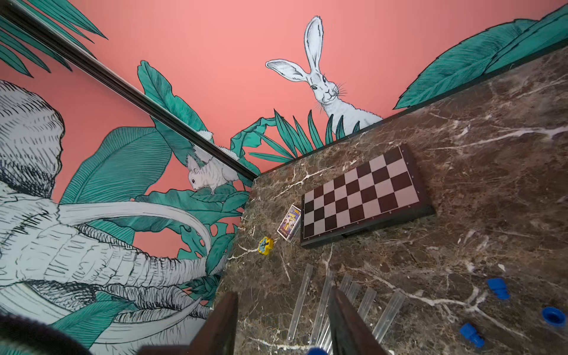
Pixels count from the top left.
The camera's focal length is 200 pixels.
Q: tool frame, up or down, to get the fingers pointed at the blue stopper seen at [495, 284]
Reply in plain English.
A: For pointing at the blue stopper seen at [495, 284], the required vertical shift in the end effector's frame is down.
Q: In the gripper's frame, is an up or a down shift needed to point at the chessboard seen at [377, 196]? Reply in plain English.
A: In gripper coordinates, the vertical direction toward the chessboard seen at [377, 196] is down.
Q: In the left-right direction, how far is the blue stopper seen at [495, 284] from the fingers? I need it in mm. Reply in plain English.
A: About 264 mm to the right.
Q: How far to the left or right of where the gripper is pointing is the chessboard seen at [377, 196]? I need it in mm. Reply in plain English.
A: Estimate: 190 mm to the right.
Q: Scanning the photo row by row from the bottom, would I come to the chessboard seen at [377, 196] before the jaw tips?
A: No.
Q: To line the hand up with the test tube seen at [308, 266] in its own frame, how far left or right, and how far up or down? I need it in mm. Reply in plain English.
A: In the gripper frame, pointing the fingers straight at the test tube seen at [308, 266] calls for a shift of 62 mm to the right and 284 mm down.
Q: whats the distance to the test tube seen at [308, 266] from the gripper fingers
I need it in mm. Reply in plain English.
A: The fingertips are 397 mm from the test tube seen at [308, 266].
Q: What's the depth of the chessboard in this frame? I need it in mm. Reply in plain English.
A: About 397 mm from the camera.
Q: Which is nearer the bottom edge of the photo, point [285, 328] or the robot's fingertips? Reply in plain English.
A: Point [285, 328] is nearer the bottom of the photo than the robot's fingertips.
